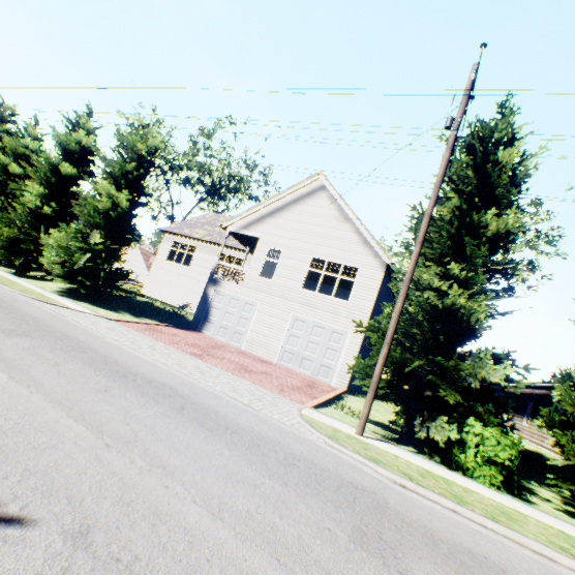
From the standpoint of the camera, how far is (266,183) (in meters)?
45.8

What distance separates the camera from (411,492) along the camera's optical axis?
247 inches

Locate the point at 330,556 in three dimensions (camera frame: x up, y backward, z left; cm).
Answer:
(-271, -327, -43)

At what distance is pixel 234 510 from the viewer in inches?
135

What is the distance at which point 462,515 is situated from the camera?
604 cm

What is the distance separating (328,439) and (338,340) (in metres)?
9.88

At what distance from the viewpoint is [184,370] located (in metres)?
9.53

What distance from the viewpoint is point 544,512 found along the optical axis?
8.17m

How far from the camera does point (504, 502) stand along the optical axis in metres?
7.72

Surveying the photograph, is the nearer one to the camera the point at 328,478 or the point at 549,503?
the point at 328,478

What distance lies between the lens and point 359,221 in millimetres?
18003

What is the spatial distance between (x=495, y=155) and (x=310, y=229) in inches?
380

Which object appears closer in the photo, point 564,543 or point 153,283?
point 564,543

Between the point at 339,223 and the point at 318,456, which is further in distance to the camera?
the point at 339,223

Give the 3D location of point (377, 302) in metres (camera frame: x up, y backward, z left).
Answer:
(-0.84, -18.30, -4.92)

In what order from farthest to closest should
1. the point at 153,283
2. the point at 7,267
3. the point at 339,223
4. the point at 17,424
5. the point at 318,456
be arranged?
the point at 153,283 → the point at 7,267 → the point at 339,223 → the point at 318,456 → the point at 17,424

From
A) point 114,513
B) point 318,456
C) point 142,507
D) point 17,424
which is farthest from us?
point 318,456

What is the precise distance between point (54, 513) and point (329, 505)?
329 centimetres

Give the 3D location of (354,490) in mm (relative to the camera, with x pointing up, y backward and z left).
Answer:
(-3246, -5233, -1059)

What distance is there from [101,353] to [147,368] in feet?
3.89

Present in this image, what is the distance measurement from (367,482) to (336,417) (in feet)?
18.2

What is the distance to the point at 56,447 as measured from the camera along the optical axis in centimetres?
335

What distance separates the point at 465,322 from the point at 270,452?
7383 mm
